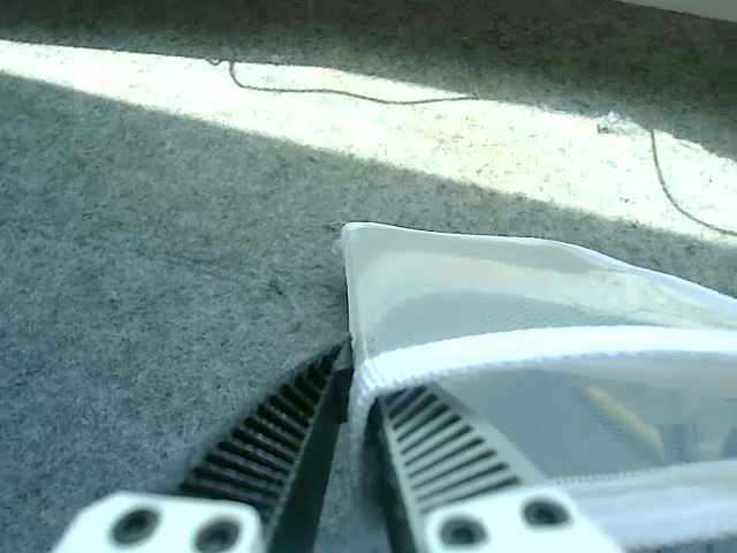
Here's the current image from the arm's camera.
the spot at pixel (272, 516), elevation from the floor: 21cm
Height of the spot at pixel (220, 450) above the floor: 20cm
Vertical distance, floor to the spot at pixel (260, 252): 0cm
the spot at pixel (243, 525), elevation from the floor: 22cm
